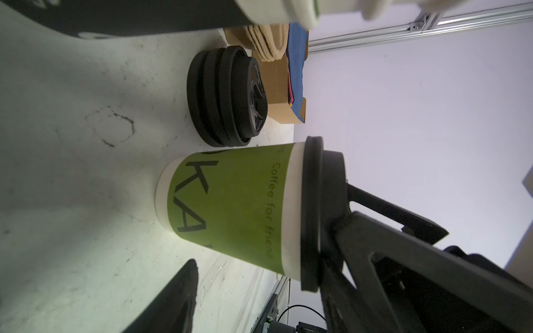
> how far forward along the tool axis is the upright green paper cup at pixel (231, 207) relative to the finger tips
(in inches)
About 0.8 inches, forward only.
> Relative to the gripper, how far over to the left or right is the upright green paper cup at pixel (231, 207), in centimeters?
I'd say 1.7 centimeters left.
